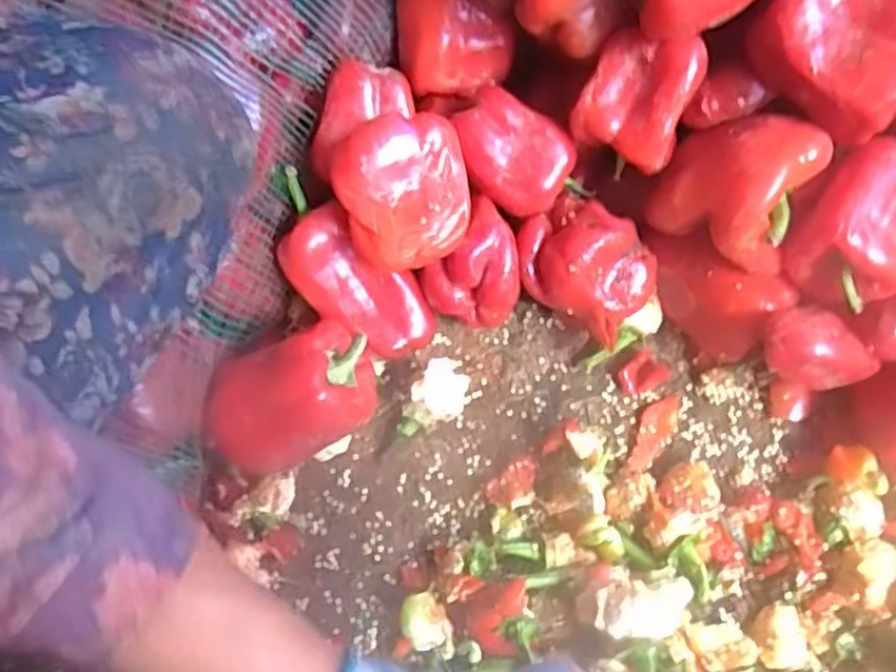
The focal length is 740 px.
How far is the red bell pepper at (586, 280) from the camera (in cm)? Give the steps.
Edge pixels: (523, 222), (645, 306)
True span: about 9.8 cm
Apparent span = sqrt((645 - 523)^2 + (306 - 222)^2) = 148 px
Distance from the camera = focal length * true span / apparent span = 740 * 9.8 / 148 = 49.0 cm
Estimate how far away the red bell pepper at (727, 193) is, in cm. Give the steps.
Edge pixels: (791, 116), (721, 257)
True span: about 9.4 cm
Apparent span = sqrt((791 - 721)^2 + (257 - 116)^2) = 157 px
Distance from the camera = focal length * true span / apparent span = 740 * 9.4 / 157 = 44.3 cm
